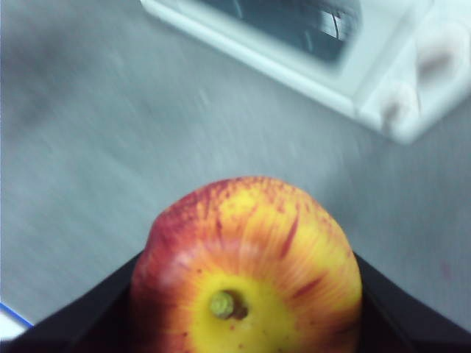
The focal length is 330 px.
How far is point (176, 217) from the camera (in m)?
0.08
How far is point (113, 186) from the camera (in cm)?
37.2
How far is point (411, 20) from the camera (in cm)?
23.7
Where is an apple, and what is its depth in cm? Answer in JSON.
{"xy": [250, 272], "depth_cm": 7.6}
